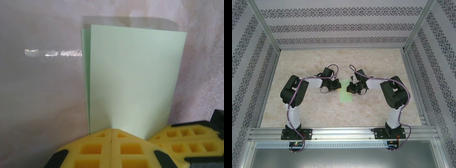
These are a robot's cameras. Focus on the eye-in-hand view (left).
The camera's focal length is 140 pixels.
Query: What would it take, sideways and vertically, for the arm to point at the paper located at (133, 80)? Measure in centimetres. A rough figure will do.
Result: 1 right; 4 up
